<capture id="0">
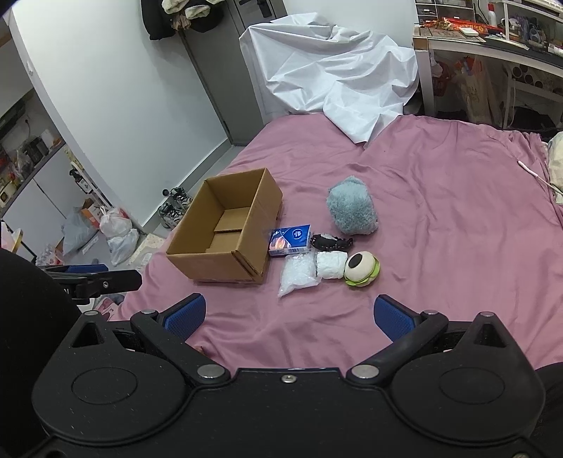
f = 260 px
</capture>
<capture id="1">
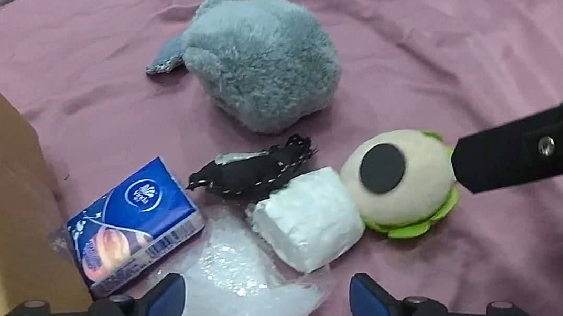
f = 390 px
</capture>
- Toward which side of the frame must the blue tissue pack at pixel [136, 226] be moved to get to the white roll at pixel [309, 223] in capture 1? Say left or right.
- Right.
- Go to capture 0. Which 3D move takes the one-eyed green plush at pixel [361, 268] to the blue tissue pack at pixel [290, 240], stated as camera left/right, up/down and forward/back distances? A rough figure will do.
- Left 10 centimetres, up 4 centimetres, forward 10 centimetres.
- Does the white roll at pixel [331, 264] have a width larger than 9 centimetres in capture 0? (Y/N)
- N.
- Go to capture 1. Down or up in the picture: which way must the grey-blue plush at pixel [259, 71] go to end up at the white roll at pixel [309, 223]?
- Down.
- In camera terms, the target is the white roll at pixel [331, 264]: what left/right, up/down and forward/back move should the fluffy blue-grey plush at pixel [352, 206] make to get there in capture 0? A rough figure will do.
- Left 3 centimetres, down 9 centimetres, back 1 centimetre.
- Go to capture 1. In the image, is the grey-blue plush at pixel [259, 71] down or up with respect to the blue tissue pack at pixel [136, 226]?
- Up.
